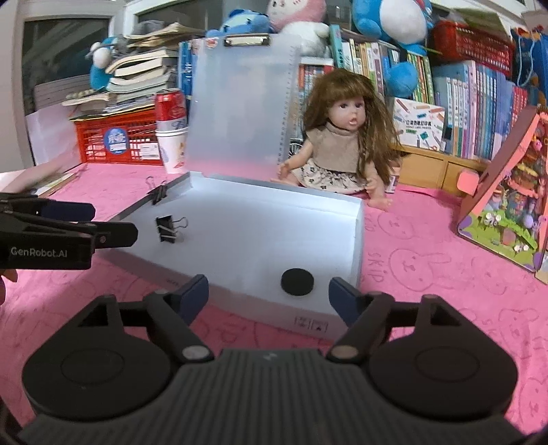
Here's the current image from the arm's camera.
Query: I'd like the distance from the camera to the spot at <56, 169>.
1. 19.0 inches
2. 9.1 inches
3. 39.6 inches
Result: 1
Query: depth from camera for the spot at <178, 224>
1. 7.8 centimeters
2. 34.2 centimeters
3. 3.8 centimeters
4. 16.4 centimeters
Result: 2
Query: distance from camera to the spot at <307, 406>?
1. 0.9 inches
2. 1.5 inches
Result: 2
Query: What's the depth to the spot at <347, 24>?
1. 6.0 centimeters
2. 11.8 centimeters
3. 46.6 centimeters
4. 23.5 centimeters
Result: 3
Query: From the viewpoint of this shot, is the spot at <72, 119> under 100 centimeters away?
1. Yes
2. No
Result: 1
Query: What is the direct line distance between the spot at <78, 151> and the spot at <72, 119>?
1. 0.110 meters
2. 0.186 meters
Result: 1
